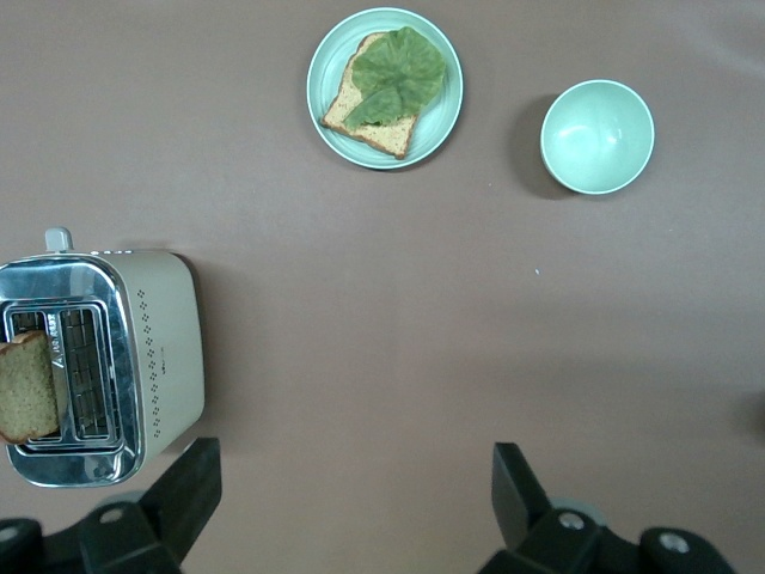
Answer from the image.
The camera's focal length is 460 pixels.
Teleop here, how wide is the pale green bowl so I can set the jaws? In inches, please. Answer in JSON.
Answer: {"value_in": 5.3}
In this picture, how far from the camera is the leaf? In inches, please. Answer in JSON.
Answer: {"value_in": 22.9}
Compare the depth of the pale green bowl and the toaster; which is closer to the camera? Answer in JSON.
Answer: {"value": "toaster"}
